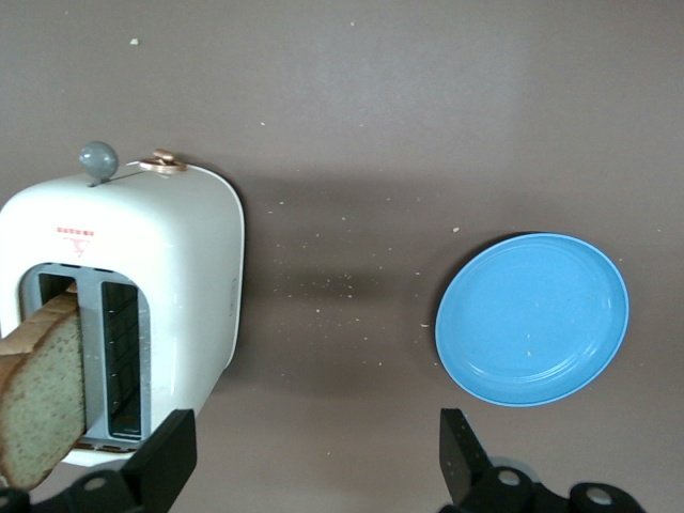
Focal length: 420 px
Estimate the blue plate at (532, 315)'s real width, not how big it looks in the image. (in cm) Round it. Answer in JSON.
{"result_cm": 20}
